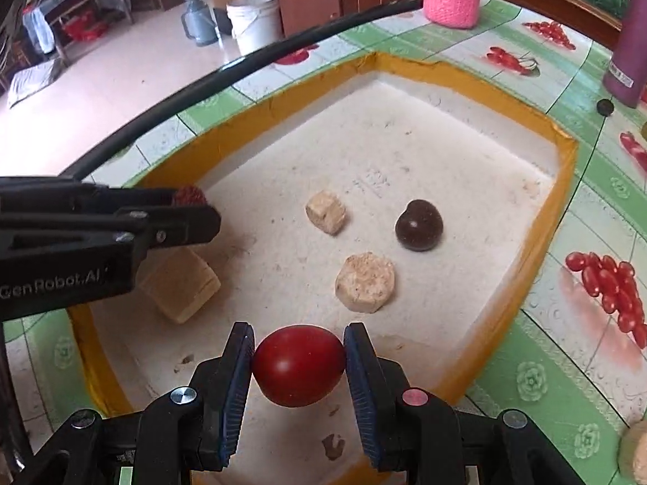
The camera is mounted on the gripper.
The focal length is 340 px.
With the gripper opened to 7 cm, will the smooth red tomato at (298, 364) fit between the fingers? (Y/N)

Y.

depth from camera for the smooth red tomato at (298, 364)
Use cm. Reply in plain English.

Its depth is about 10.5 cm.

